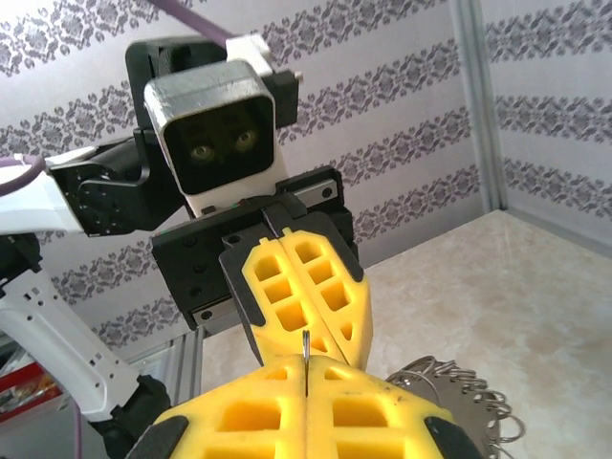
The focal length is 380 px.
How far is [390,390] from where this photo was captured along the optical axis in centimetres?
7.2

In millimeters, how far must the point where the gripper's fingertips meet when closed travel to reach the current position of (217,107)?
95

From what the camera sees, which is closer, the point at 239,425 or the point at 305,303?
the point at 239,425

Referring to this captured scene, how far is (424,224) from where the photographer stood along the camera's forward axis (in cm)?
87.0

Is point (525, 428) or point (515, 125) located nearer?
point (525, 428)

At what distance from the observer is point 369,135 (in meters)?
0.77

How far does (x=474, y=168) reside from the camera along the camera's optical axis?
847mm

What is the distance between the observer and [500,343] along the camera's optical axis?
527 millimetres

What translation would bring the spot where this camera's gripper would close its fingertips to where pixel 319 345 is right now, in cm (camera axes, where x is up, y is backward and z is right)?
(-0.5, -4.2, 0.4)

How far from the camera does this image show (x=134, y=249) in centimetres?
74.4

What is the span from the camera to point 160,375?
732 mm

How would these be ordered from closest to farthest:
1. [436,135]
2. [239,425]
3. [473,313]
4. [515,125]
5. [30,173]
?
[239,425] → [30,173] → [473,313] → [515,125] → [436,135]

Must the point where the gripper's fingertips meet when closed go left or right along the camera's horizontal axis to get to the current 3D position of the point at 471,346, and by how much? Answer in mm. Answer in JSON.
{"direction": "right", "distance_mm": 238}

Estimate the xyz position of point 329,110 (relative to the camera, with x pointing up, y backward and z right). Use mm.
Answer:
(239, -731, 45)

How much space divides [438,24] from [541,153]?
314 mm

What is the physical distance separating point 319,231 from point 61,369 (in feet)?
1.35

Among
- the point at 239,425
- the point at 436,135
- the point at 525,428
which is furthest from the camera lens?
the point at 436,135

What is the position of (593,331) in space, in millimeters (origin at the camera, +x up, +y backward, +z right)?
(-130, -493, 381)

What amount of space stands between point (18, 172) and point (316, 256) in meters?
0.28

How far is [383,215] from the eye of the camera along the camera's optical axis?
0.84 metres

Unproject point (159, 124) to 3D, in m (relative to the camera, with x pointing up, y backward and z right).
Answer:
(0.038, -0.133, -0.052)

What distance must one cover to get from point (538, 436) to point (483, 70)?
648 mm

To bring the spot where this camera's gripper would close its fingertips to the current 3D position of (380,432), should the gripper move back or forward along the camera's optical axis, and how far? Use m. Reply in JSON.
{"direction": "back", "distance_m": 0.034}

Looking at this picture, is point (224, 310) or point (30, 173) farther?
point (30, 173)

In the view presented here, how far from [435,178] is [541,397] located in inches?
19.89

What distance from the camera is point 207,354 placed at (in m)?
0.74

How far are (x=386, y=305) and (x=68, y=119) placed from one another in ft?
2.12
